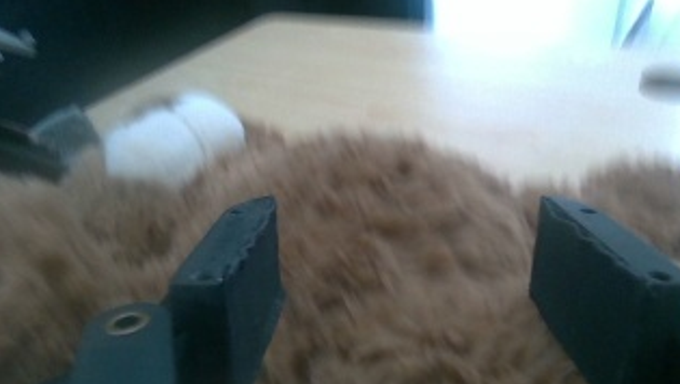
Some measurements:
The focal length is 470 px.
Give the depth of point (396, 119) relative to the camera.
The camera is 410 mm from point (396, 119).
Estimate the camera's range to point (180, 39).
1251 mm from the camera.
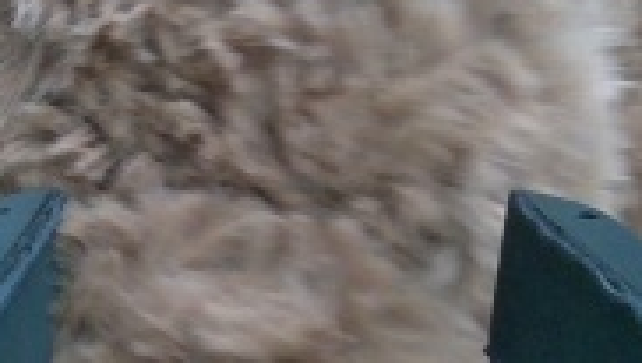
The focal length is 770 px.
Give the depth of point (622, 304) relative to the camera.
The camera is 82 mm from point (622, 304).
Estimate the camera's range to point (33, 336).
89 mm from the camera.
